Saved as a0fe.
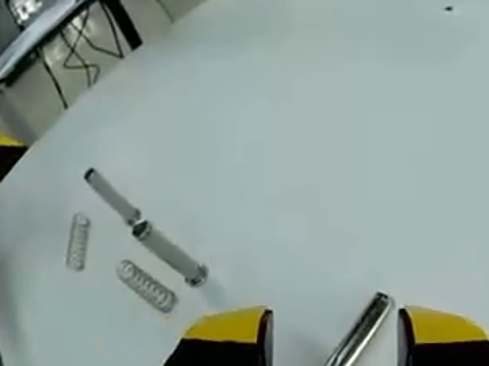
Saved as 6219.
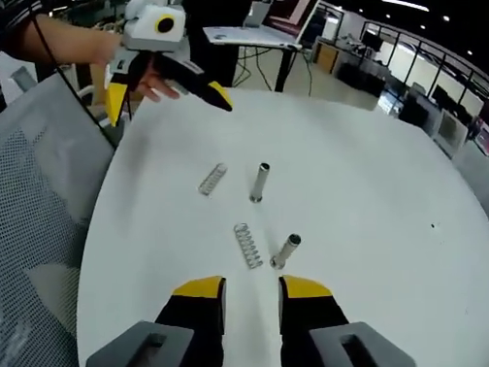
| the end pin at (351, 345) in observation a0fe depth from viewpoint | 147 millimeters. |
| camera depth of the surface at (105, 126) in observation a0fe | 431 millimeters. |
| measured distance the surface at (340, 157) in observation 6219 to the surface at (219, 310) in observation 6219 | 375 millimeters. |
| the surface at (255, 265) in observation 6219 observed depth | 205 millimeters. |
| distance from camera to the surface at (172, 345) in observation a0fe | 193 millimeters. |
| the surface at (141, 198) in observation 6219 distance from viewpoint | 242 millimeters. |
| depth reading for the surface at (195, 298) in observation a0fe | 207 millimeters. |
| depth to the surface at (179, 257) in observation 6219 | 198 millimeters. |
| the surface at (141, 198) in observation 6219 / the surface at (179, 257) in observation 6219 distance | 98 millimeters. |
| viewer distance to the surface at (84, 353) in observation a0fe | 216 millimeters. |
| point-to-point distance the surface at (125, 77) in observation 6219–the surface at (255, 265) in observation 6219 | 255 millimeters. |
